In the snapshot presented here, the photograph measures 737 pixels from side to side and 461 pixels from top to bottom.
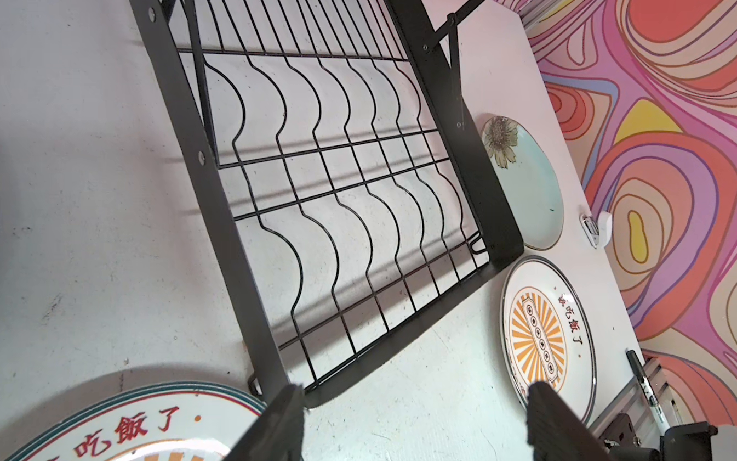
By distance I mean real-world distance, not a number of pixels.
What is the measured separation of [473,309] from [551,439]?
348 mm

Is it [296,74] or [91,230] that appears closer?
[91,230]

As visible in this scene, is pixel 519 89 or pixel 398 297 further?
pixel 519 89

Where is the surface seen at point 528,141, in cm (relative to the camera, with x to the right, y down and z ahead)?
(26.7, -13.8, 57.0)

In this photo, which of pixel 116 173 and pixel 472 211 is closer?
pixel 116 173

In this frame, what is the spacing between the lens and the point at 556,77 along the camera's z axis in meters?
0.760

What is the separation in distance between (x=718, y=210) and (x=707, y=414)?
0.337 metres

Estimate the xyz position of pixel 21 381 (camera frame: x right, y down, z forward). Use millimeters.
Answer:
(-174, 70, 221)

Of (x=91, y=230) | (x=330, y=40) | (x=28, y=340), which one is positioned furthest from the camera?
(x=330, y=40)

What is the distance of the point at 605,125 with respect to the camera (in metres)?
0.689

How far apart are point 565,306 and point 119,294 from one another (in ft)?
1.666

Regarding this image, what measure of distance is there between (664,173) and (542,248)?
1.127 feet

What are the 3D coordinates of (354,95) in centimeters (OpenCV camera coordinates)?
(-1.2, -12.9, 37.0)

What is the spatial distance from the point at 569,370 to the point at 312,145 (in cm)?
43.4

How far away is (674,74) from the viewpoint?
0.582 m

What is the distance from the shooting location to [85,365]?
0.770ft

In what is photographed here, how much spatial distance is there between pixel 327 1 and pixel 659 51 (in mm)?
629

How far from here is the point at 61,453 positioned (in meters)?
0.213

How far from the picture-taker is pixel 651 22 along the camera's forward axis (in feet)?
1.976

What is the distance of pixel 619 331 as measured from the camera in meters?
0.600

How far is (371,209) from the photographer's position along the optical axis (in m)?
0.352

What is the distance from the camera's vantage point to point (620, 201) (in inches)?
26.79

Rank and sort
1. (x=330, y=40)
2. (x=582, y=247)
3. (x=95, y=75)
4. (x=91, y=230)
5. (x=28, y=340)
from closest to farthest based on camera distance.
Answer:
1. (x=28, y=340)
2. (x=91, y=230)
3. (x=95, y=75)
4. (x=330, y=40)
5. (x=582, y=247)
